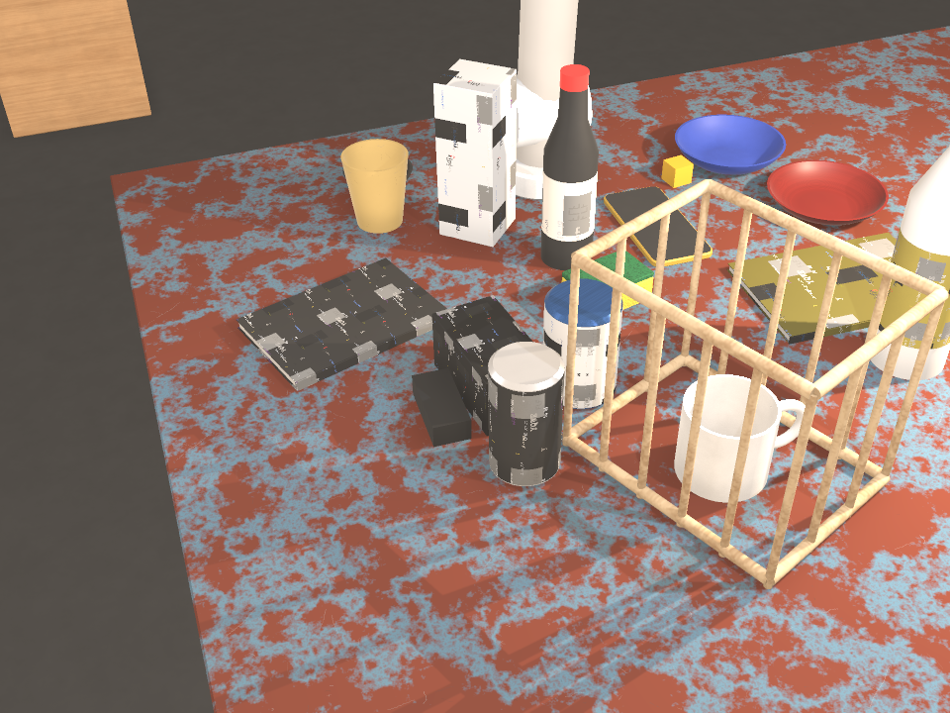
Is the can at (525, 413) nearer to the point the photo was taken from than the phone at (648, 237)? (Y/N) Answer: Y
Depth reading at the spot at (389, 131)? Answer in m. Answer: 1.53
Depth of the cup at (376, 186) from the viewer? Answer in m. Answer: 1.27
